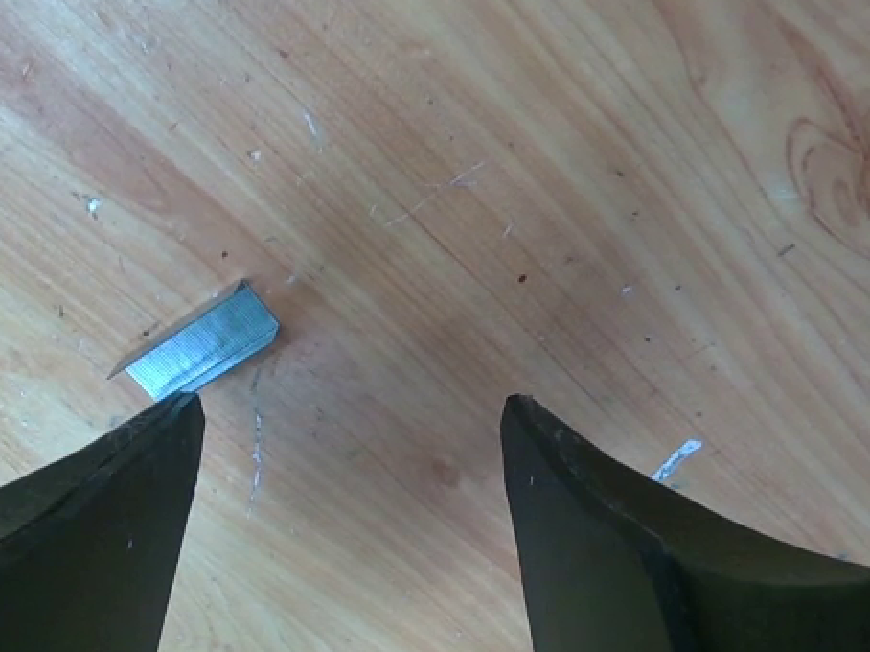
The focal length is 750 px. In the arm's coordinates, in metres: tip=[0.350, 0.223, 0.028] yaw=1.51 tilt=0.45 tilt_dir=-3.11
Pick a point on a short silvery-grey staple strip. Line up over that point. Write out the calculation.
Short silvery-grey staple strip: pixel (223, 334)
Going straight down, the gripper lands at: (353, 385)
Error right in the picture ≈ -0.027 m
Error up in the picture ≈ 0.011 m
Picture right, in the arm's axes = (cos(yaw), sin(yaw)) = (cos(1.51), sin(1.51)) = (0.061, 0.998)
Picture up, in the arm's axes = (-sin(yaw), cos(yaw)) = (-0.998, 0.061)
Move = error right × picture right + error up × picture up = -0.027 × (0.061, 0.998) + 0.011 × (-0.998, 0.061) = (-0.013, -0.026) m
Goal = tip + move = (0.350, 0.223) + (-0.013, -0.026) = (0.337, 0.197) m
Length of the move = √((-0.013)² + (-0.026)²) = 0.029 m
Lined up before the move (within 0.02 m)? 0.029 ≥ 0.02, so no
